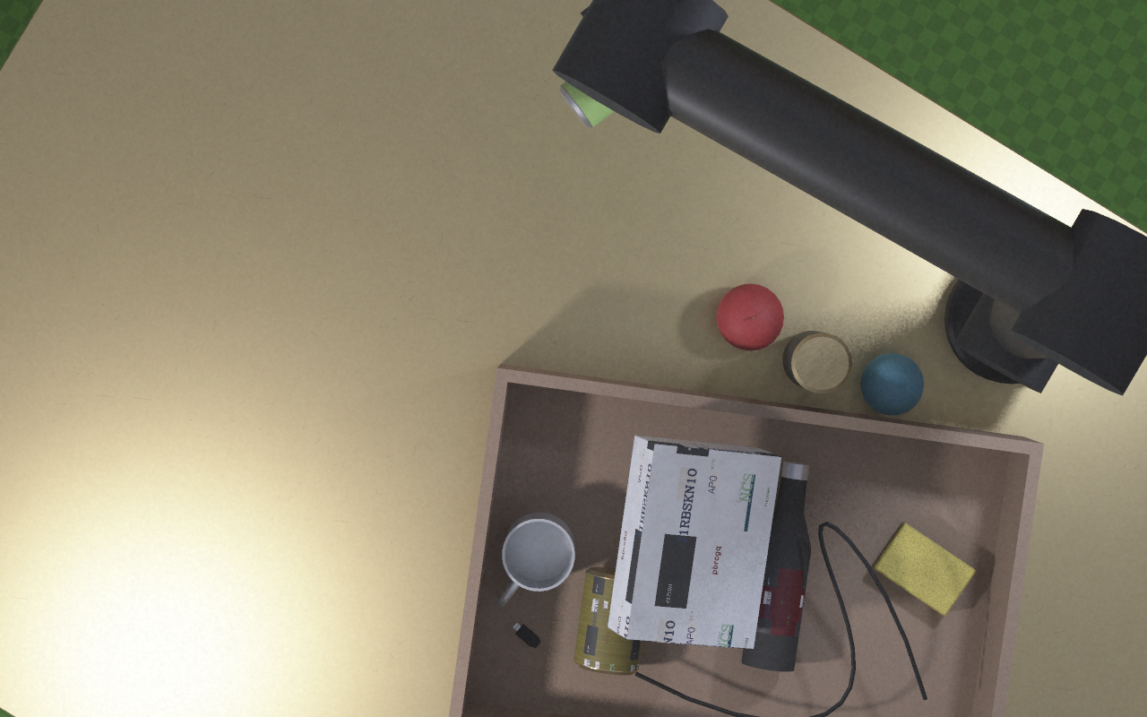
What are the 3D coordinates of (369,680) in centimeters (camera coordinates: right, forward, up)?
(-23.2, 277.2, -36.7)

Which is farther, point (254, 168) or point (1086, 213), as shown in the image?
point (254, 168)

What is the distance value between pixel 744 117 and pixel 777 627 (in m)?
0.808

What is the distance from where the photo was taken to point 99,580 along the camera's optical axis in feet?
9.084

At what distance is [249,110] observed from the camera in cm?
275.1

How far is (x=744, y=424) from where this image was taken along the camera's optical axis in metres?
2.759

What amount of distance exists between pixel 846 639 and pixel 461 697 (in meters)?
0.451

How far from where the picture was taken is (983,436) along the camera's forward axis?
2.642 m

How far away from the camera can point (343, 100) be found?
275.1 cm

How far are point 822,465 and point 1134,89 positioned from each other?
37.03 inches

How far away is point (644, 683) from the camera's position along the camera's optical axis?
2.769 m

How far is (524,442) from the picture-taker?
9.056 ft

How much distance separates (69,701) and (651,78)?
1.128m

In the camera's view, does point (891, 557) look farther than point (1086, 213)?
Yes

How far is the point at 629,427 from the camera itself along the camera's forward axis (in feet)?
9.054

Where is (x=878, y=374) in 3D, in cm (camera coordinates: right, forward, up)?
(33.8, 269.8, -1.7)
